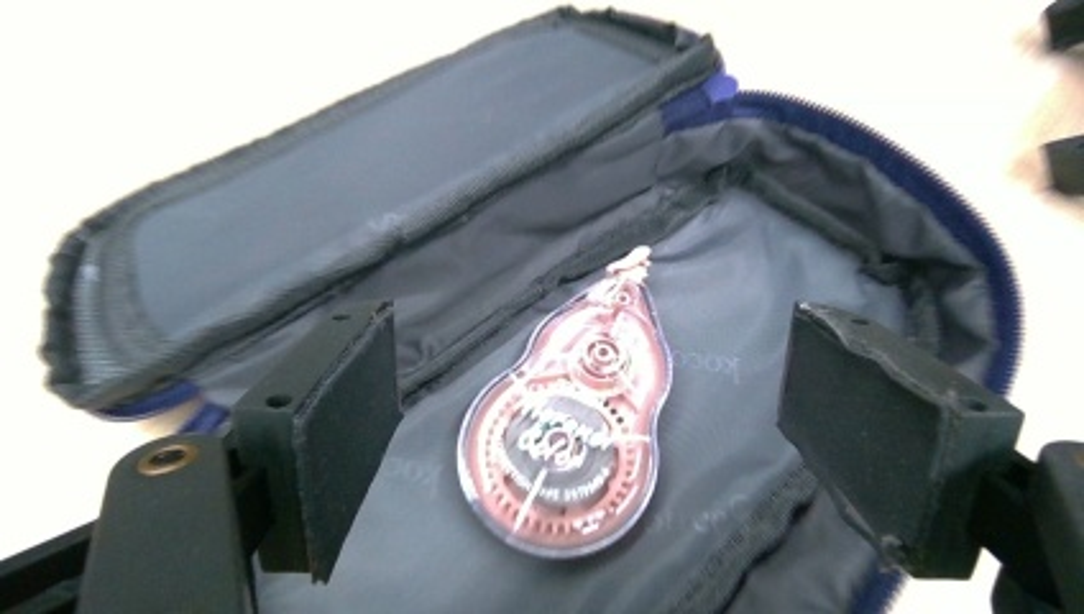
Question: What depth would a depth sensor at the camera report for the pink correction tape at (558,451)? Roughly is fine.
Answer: Looks like 0.15 metres.

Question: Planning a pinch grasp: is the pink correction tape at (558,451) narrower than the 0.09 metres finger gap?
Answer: yep

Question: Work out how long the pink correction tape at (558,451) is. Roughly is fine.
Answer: About 0.07 metres.

